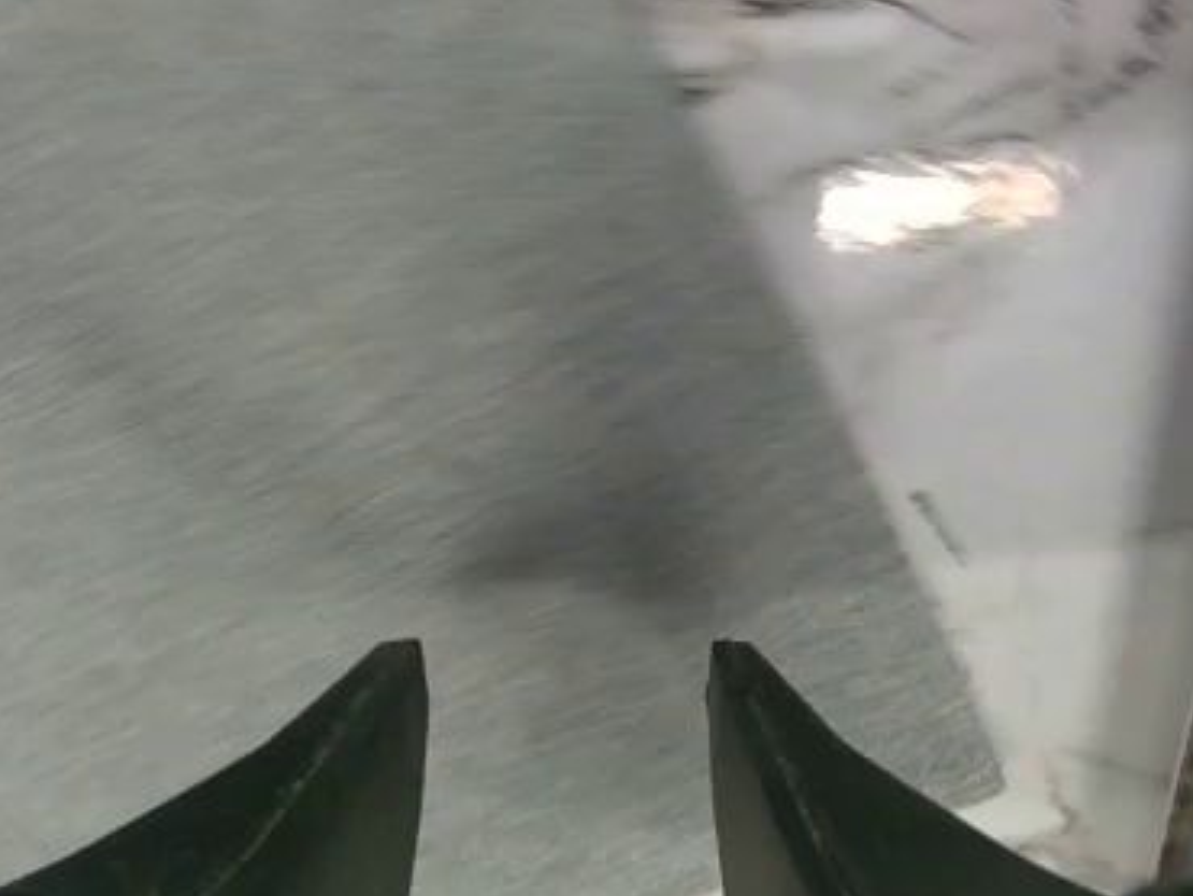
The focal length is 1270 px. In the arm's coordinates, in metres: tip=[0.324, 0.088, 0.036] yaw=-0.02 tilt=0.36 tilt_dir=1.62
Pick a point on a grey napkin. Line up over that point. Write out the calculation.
Grey napkin: pixel (166, 265)
Going straight down, the gripper lands at: (571, 581)
Offset right in the image ≈ -0.046 m
Offset up in the image ≈ 0.044 m
Image right, in the arm's axes = (cos(yaw), sin(yaw)) = (cos(-0.02), sin(-0.02)) = (1.000, -0.020)
Image up, in the arm's axes = (-sin(yaw), cos(yaw)) = (0.020, 1.000)
Move = offset right · image right + offset up · image up = -0.046 · (1.000, -0.020) + 0.044 · (0.020, 1.000) = (-0.045, 0.045) m
New position = tip + move = (0.324, 0.088) + (-0.045, 0.045) = (0.279, 0.133) m
Length of the move = √((-0.045)² + 0.045²) = 0.064 m
Already lined up (within 0.02 m)? 0.064 ≥ 0.02, so no
